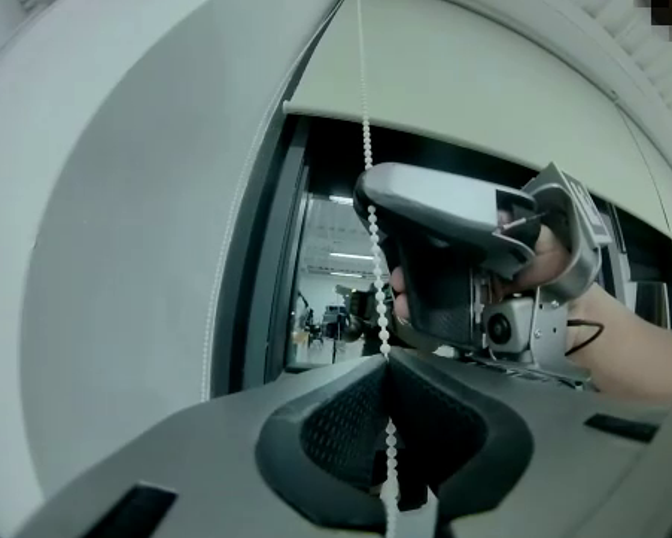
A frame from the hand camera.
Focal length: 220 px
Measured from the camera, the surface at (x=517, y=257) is 10.5cm away.
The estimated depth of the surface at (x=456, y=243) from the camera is 11.5cm.
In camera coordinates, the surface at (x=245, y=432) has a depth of 5.1cm.
